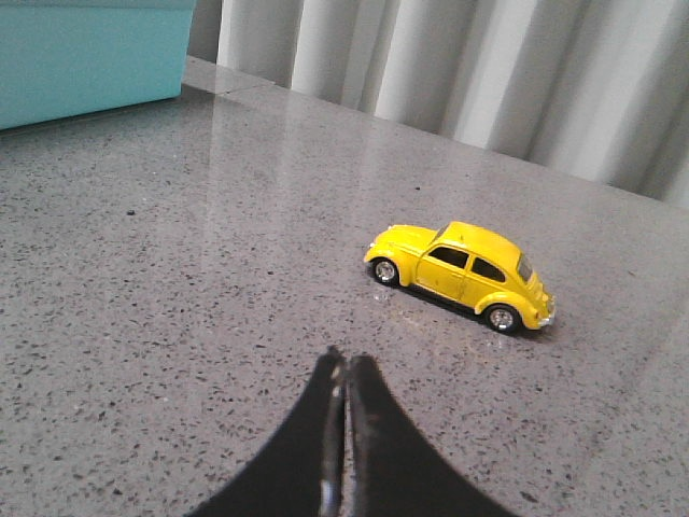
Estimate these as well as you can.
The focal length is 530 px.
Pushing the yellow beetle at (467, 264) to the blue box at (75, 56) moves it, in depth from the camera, farther
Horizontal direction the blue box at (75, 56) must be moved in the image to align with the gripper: right.
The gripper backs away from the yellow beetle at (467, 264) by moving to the left.
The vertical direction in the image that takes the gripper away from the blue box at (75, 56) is down.
